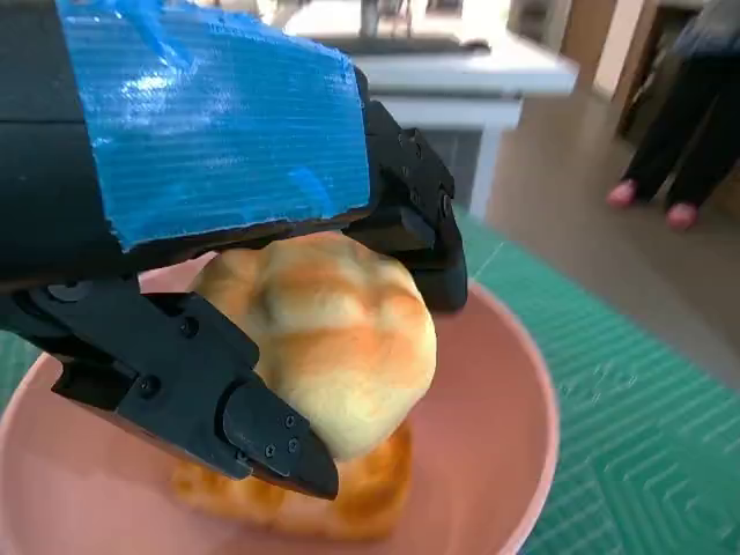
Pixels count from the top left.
Between pixel [682, 413] and pixel [465, 451], which is further from where the shot was taken?
Answer:
pixel [682, 413]
Between the glazed bread at [347, 504] and pixel [663, 20], which is further from where the shot was taken?
Answer:
pixel [663, 20]
Between pixel [78, 505] and pixel [633, 502], which is further from where the shot was taken?
Answer:
pixel [633, 502]
Between pixel [63, 444] and pixel [452, 342], which is further from where the shot was taken?
Answer:
pixel [452, 342]
Kindly provide the distance between pixel [465, 451] and pixel [78, 505].
Answer:
about 6.3 inches
what's the real distance pixel [63, 444] to the glazed bread at [347, 504]
Answer:
about 4.4 inches
